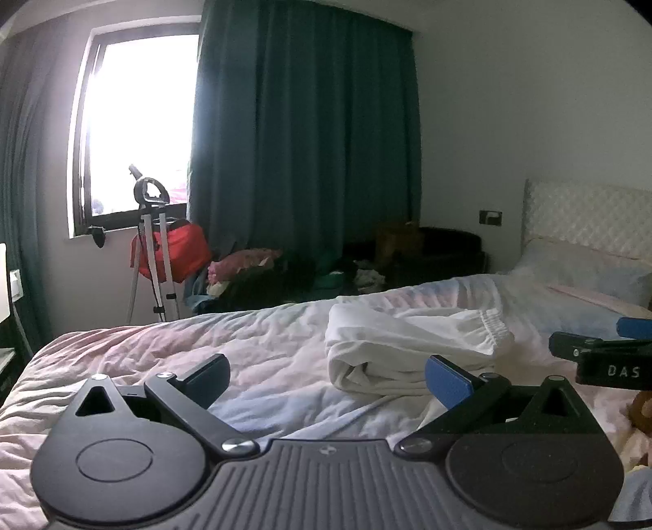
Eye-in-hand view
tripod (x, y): x=151, y=245
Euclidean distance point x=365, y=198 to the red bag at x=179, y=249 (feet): 3.9
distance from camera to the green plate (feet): Green plate not found.
